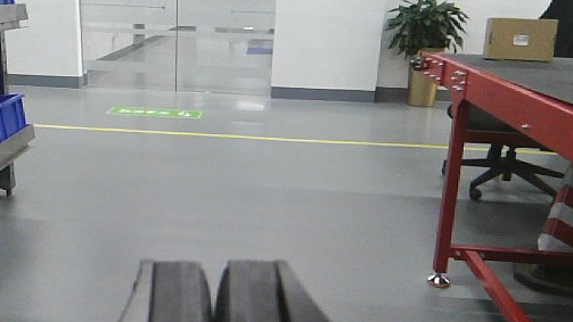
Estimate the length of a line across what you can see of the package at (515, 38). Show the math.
Actual size ~ 24.2 cm
Endpoints: (486, 38), (554, 40)
Size in the image = sqrt((554 - 486)**2 + (40 - 38)**2) = 68 px
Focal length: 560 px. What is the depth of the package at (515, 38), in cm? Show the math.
Depth = focal length * actual size / size in the image = 560 * 24.2 / 68 = 199.3 cm
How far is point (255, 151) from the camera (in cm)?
352.8
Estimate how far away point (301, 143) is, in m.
3.724
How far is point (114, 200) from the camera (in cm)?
268.8
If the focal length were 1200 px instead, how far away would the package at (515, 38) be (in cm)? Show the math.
Depth = focal length * actual size / size in the image = 1200 * 24.2 / 68 = 427.1 cm
